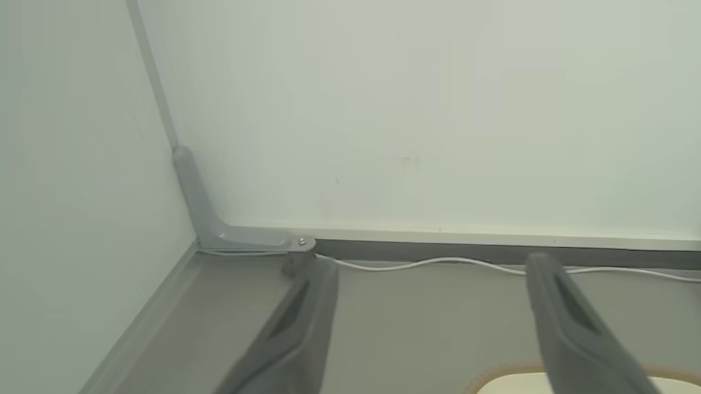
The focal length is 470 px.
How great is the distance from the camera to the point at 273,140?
2.801ft

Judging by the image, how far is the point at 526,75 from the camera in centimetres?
70.0

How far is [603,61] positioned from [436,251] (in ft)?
1.438

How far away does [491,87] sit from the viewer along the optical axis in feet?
2.369

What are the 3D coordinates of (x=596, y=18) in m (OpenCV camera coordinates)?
(0.349, -0.257, 0.637)

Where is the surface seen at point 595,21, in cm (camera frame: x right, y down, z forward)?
(34.9, -25.4, 64.0)

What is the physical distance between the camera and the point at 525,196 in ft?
2.640

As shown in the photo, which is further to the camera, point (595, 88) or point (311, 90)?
point (311, 90)

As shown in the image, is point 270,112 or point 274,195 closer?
point 270,112

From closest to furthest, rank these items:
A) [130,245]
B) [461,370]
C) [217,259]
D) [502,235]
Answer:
[461,370]
[130,245]
[502,235]
[217,259]

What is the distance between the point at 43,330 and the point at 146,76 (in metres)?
0.386

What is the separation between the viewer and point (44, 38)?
1.971 ft

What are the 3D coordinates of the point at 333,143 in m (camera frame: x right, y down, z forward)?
(-0.023, -0.090, 0.832)

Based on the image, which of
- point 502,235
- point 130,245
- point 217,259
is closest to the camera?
point 130,245

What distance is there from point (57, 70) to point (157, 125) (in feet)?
0.644

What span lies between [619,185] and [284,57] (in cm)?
59.2

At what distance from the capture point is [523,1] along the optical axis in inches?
25.65

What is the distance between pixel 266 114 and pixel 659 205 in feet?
2.293

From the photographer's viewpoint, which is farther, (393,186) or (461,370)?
(393,186)

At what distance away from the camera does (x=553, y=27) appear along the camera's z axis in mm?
658

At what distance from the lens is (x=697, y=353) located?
2.060 feet

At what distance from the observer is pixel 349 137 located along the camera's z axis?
32.28 inches

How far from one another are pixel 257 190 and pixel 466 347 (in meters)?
0.471
